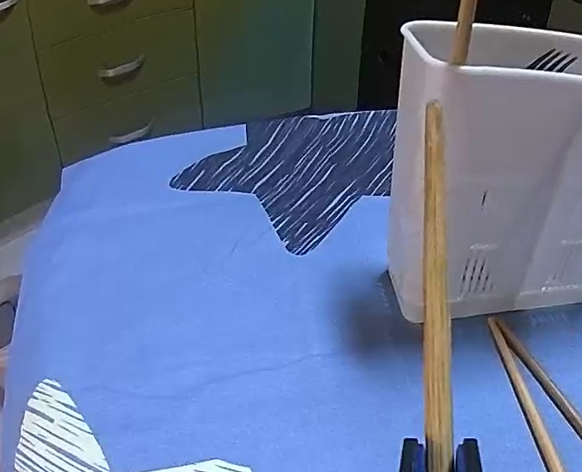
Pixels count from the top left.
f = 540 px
measured depth of pixel (350, 220): 375 mm.
pixel (330, 350) camera range: 288 mm.
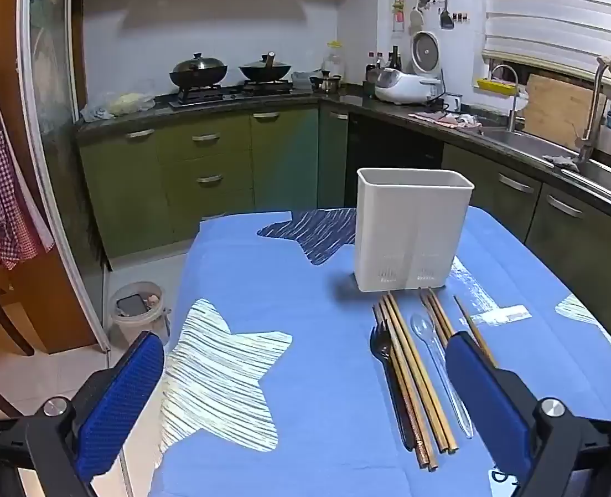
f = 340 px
measured depth of pixel (484, 15): 1256 mm.
pixel (332, 290) camera range: 468 mm.
